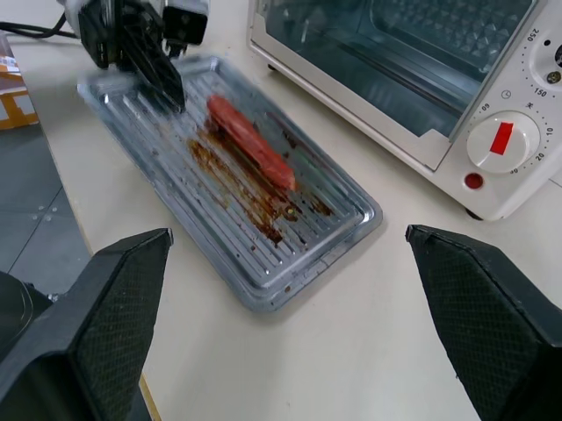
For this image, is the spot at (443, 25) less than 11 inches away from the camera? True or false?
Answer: False.
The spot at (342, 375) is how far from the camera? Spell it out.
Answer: Seven inches.
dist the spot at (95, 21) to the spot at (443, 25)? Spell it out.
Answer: Thirteen inches.
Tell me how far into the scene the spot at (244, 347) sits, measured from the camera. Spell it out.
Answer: Seven inches.
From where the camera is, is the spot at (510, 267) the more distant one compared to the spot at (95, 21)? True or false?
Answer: False.
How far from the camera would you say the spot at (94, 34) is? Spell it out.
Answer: Ten inches.
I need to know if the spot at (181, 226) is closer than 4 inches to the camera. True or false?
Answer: False.
